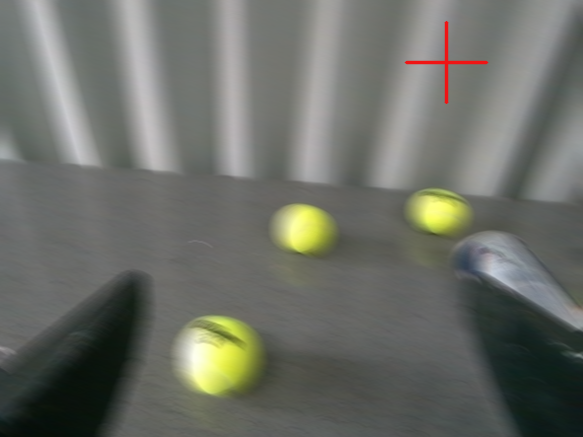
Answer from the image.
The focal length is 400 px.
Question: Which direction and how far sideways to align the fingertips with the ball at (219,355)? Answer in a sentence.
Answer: The side offset from the fingertips to the ball at (219,355) works out to 0.049 metres left.

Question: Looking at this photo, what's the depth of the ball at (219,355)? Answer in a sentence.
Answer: From where the picture was taken, the ball at (219,355) is about 0.330 metres away.

